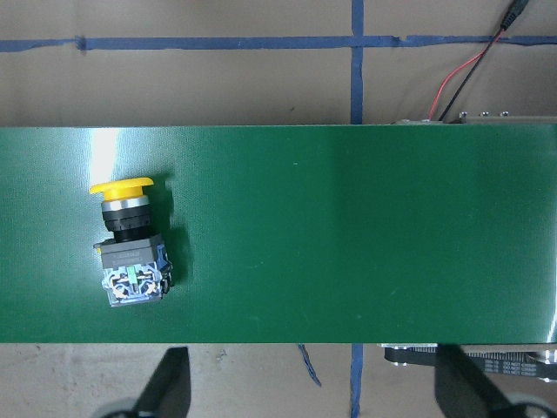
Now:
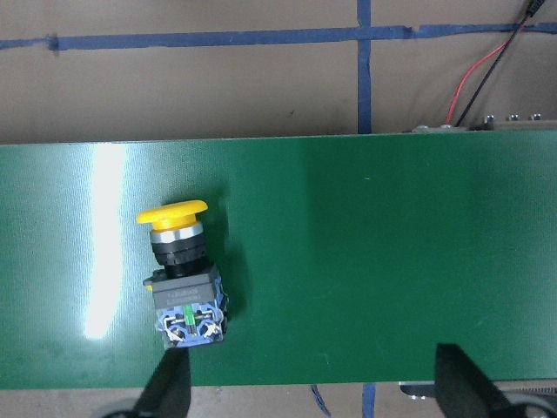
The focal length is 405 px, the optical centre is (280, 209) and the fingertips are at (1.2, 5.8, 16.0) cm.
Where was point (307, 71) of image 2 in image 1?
[306, 73]
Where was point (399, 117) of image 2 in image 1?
[387, 115]
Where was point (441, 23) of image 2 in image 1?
[425, 34]
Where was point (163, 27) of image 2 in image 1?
[178, 32]
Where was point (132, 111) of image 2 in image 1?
[148, 104]
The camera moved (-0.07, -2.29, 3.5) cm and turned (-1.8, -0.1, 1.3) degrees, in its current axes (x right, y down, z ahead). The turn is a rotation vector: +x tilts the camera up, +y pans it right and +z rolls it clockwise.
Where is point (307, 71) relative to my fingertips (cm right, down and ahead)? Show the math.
Match in image 1: (306, 73)
Lens distortion: small
With the camera's turn undone = (306, 73) rotated by (1.8, 0.1, -1.3) degrees = (304, 58)
Disparity in y = 58 − 71 = -13 px
Pixels from centre = 58 − 209 = -151 px
Depth = (focal length × move down − pixels from centre × move ahead) / disparity = (405 × (-2.29) − (-151) × 3.5) / (-13) = (-927.45 − (-528.5)) / (-13) = -398.95 / (-13) = 30.7 cm
Right of the camera = (x − centre x) × depth / focal length = (307 − 280) × 30.7 / 405 = 2.0 cm
Down from the camera = (y − centre y) × depth / focal length = (71 − 209) × 30.7 / 405 = -10.5 cm
From the fingertips = (right, down, depth) − fingertips = (2.0, -10.5, 30.7) − (1.2, 5.8, 16.0) = (0.8, -16.3, 14.7) cm
If I closed now, would that point be between the fingertips? no
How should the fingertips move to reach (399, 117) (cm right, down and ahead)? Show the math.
Match in image 1: (387, 115)
Lens distortion: small
With the camera's turn undone = (387, 115) rotated by (1.8, 0.1, -1.3) degrees = (386, 99)
Disparity in y = 99 − 117 = -18 px
Pixels from centre = 99 − 209 = -110 px
Depth = (focal length × move down − pixels from centre × move ahead) / disparity = (405 × (-2.29) − (-110) × 3.5) / (-18) = (-927.45 − (-385)) / (-18) = -542.45 / (-18) = 30.1 cm
Right of the camera = (x − centre x) × depth / focal length = (399 − 280) × 30.1 / 405 = 8.8 cm
Down from the camera = (y − centre y) × depth / focal length = (117 − 209) × 30.1 / 405 = -6.8 cm
From the fingertips = (right, down, depth) − fingertips = (8.8, -6.8, 30.1) − (1.2, 5.8, 16.0) = (7.6, -12.6, 14.1) cm
If I closed now, would that point be between the fingertips? no
